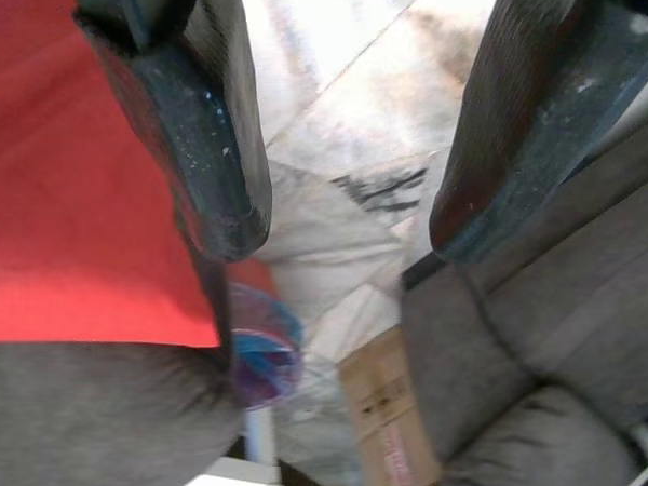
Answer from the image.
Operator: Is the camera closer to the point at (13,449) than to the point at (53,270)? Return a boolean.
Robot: false
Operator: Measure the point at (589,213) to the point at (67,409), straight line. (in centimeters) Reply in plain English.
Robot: In the real scene, the point at (589,213) and the point at (67,409) are separated by 89.6 cm, point to point.
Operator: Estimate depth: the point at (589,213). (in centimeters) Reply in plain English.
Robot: The estimated depth of the point at (589,213) from the camera is 82.9 cm.
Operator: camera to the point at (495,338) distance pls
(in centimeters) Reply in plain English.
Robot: The z-distance from the camera to the point at (495,338) is 82.6 cm.
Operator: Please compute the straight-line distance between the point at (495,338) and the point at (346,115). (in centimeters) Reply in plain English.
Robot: Straight-line distance, the point at (495,338) to the point at (346,115): 51.6 cm.
